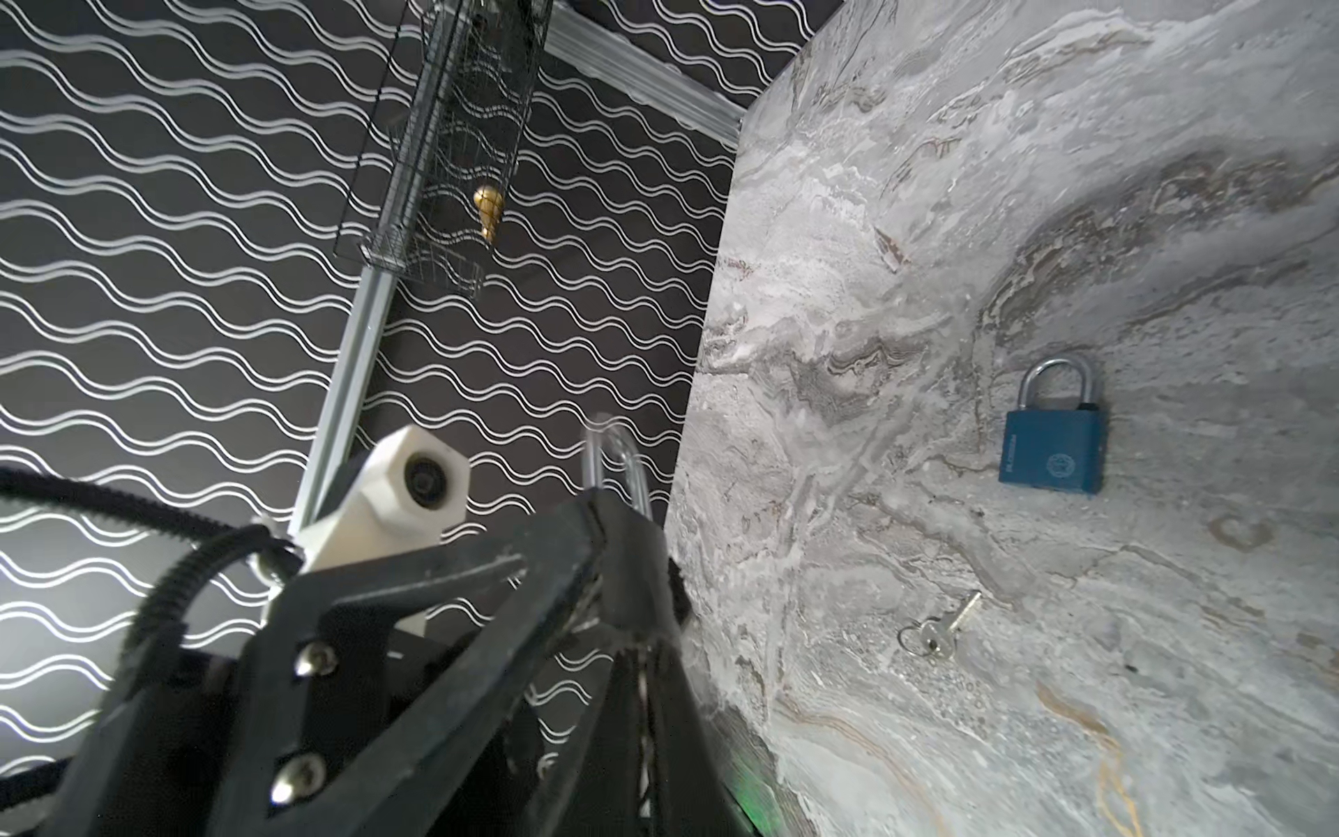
Sweeping sideways from the photo's centre, which direction gets you to the blue padlock before you hit the edge, left or right?
=> Right
Swinging the camera left or right: which one points it more away from the blue padlock?
=> Left
